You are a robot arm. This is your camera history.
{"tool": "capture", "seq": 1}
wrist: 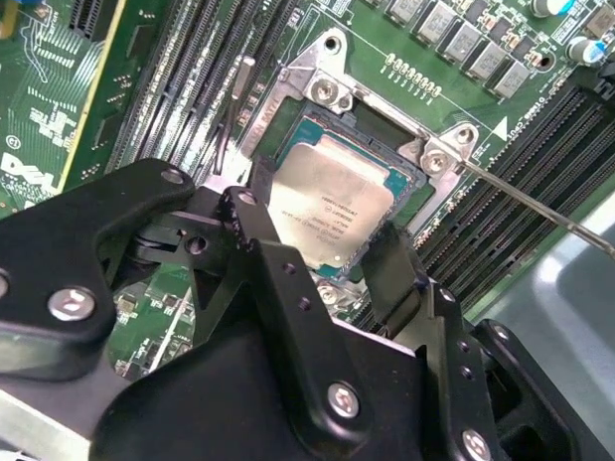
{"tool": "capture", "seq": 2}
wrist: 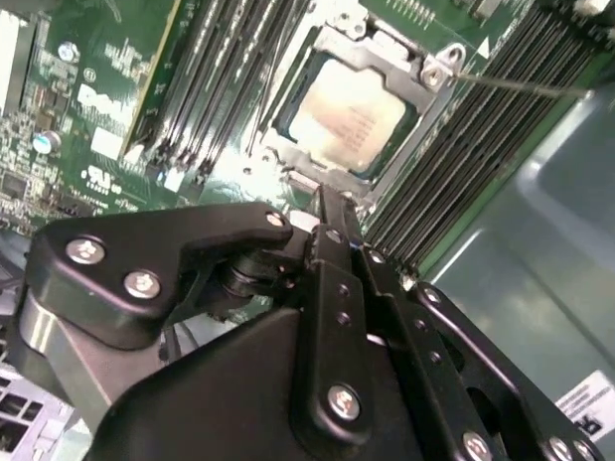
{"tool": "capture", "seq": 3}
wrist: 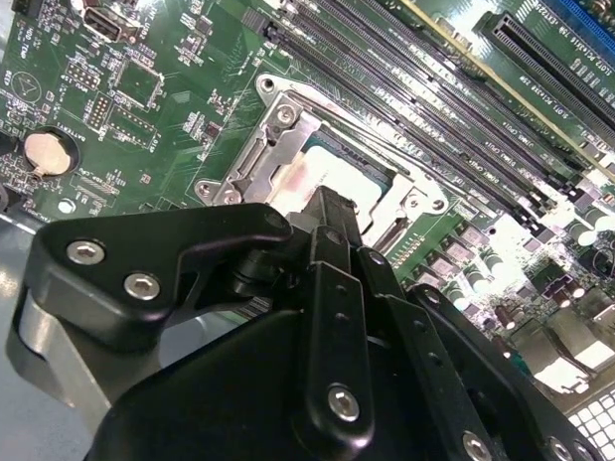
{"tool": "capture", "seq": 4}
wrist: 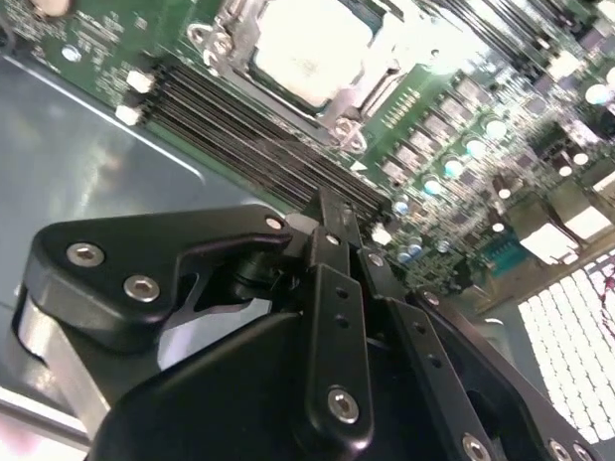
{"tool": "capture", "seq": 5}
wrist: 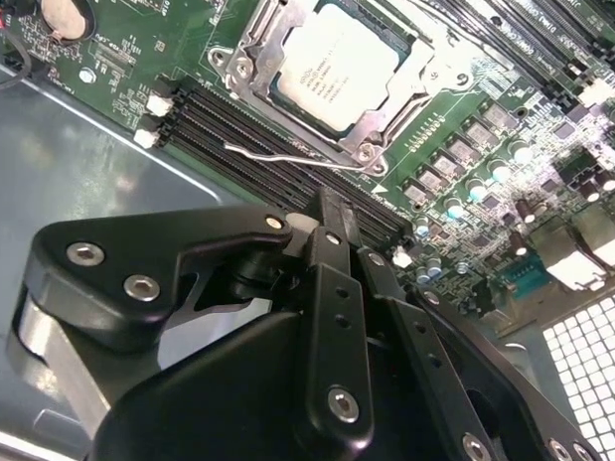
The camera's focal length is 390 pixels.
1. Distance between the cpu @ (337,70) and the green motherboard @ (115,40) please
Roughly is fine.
That's roughly 11 cm.
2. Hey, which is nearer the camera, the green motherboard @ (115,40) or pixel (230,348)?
Looks like pixel (230,348).
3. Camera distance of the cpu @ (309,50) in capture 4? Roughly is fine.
About 18 cm.
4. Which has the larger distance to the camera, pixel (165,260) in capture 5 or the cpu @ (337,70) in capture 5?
That would be the cpu @ (337,70) in capture 5.
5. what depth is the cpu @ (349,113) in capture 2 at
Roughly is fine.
The cpu @ (349,113) in capture 2 sits about 18 cm away.
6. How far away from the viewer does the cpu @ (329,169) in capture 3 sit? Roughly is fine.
17 cm.
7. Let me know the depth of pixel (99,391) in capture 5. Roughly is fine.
Estimated at 6 cm.
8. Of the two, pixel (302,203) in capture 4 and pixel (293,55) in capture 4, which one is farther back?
Farther: pixel (302,203) in capture 4
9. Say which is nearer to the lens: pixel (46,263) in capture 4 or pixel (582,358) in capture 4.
Going with pixel (46,263) in capture 4.
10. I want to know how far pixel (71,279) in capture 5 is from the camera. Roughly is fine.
It's 6 cm away.
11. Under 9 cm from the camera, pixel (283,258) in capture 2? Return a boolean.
False
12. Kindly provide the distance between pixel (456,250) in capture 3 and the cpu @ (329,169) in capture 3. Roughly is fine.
The distance is about 8 cm.
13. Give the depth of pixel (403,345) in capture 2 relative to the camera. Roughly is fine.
The camera is 9 cm from pixel (403,345) in capture 2.
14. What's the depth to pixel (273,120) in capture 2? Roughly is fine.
Roughly 19 cm.
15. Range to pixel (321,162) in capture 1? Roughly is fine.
Pixel (321,162) in capture 1 sits about 14 cm away.
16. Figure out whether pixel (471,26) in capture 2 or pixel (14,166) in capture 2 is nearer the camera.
The nearer one is pixel (471,26) in capture 2.
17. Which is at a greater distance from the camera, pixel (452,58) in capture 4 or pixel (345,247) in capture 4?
Pixel (452,58) in capture 4.
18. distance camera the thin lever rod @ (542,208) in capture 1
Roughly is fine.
10 cm from the camera.
